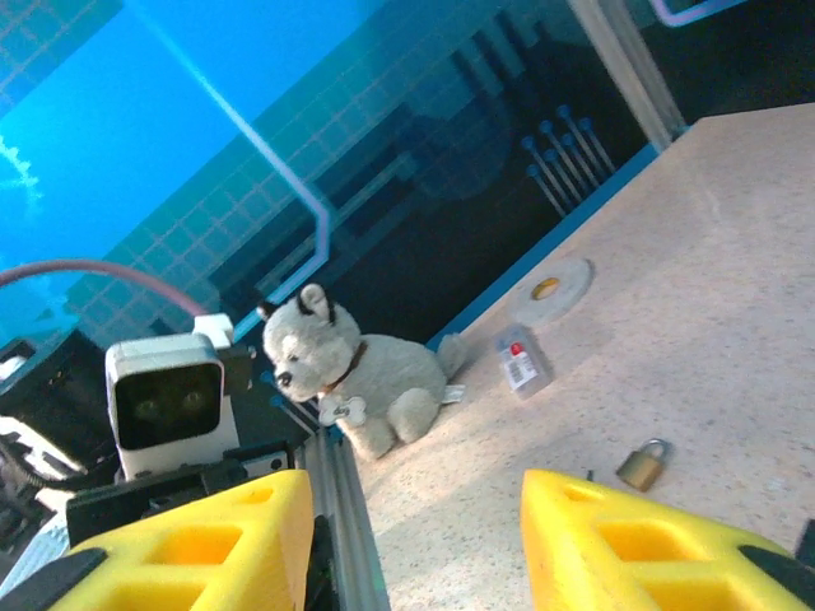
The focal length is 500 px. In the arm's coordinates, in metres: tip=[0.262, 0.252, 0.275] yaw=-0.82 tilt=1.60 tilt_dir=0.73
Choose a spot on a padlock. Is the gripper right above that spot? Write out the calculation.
Padlock: at (643, 465)
Where the gripper would land: below the picture
Error right in the picture ≈ 0.024 m
Error up in the picture ≈ 0.216 m
Picture right, in the arm's axes = (cos(yaw), sin(yaw)) = (cos(-0.82), sin(-0.82)) = (0.682, -0.731)
Picture up, in the arm's axes = (-sin(yaw), cos(yaw)) = (0.731, 0.682)
Move = error right · picture right + error up · picture up = 0.024 · (0.682, -0.731) + 0.216 · (0.731, 0.682) = (0.174, 0.130) m
Target = tip + move = (0.262, 0.252) + (0.174, 0.130) = (0.436, 0.382) m
Distance to move = √(0.174² + 0.130²) = 0.217 m
Lined up (within 0.02 m)? 0.217 ≥ 0.02, so no
